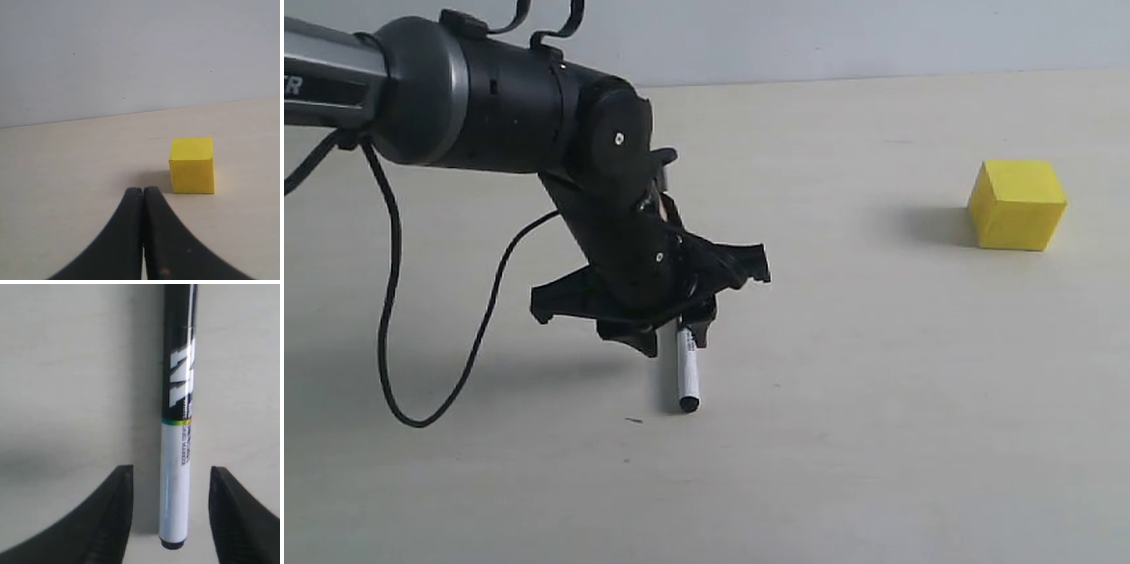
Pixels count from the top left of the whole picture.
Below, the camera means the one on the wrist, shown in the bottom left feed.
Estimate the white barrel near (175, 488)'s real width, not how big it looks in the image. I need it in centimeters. Looks like 1.4 cm.
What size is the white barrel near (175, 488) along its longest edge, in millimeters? My estimate is 61 mm.
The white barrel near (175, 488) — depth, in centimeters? 14.0 cm or so.
